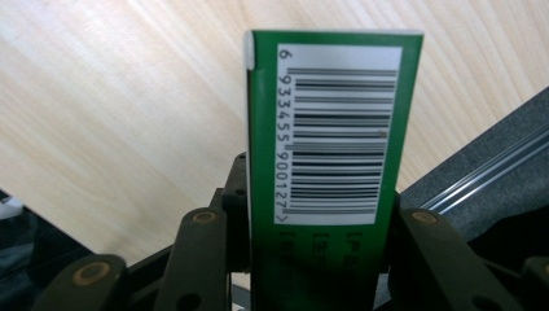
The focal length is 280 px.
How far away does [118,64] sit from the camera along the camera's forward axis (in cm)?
20.1

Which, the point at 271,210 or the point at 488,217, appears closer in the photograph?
the point at 271,210

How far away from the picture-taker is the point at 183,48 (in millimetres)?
200

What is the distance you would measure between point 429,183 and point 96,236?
1064 mm

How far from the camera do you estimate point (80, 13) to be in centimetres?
18.9

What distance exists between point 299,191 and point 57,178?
249mm

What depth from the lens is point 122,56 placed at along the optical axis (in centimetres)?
20.0

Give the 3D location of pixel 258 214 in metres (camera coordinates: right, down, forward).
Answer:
(-0.004, 0.014, 0.067)

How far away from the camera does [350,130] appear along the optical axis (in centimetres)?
6.0

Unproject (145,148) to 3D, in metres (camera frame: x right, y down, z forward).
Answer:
(-0.103, -0.005, 0.225)

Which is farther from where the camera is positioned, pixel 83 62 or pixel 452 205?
pixel 452 205

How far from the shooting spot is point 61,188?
0.768ft

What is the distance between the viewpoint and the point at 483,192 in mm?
1033

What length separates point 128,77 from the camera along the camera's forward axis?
205 millimetres

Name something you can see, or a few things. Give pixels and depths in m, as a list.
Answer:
- carton [328, 156]: 0.062 m

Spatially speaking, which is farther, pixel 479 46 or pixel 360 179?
pixel 479 46

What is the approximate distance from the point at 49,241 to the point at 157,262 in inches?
14.40

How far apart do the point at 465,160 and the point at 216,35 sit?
107.7 centimetres
